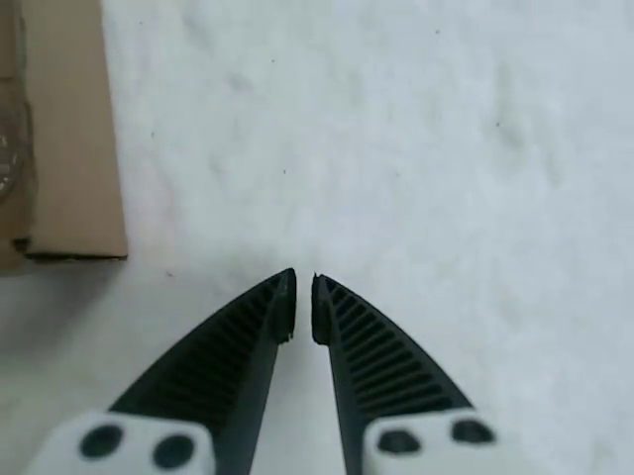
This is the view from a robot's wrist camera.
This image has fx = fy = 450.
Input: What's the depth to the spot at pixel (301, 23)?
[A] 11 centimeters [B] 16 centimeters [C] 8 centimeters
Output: B
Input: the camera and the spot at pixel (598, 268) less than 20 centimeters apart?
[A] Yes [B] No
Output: A
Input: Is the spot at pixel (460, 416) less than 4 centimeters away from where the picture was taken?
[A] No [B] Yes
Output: A
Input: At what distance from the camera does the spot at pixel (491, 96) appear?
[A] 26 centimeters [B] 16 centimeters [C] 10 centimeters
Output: B
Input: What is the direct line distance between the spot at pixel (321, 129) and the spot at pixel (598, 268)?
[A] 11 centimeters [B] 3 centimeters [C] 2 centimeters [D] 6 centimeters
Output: A
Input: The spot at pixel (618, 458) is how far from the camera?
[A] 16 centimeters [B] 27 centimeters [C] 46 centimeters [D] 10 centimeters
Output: A
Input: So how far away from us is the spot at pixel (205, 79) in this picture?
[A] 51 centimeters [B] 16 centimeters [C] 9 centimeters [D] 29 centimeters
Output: B
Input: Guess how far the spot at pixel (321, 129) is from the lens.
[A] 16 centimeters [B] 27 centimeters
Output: A
